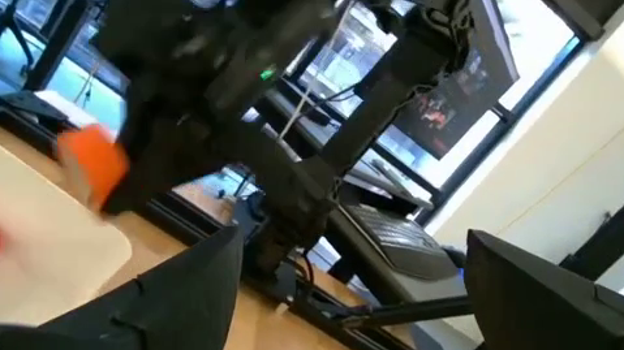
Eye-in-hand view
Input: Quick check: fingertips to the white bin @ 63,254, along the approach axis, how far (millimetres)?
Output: approx. 203 mm
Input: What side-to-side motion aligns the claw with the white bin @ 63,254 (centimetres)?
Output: left: 21.5 cm
